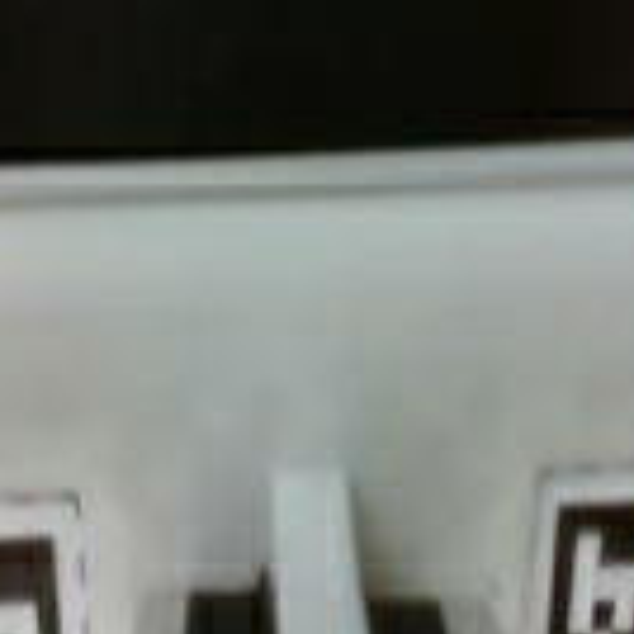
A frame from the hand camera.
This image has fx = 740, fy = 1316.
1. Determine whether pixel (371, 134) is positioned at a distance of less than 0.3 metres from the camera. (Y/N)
Y.
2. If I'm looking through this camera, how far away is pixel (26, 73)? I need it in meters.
0.132 metres.
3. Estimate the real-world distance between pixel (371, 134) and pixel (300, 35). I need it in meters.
0.017 metres.
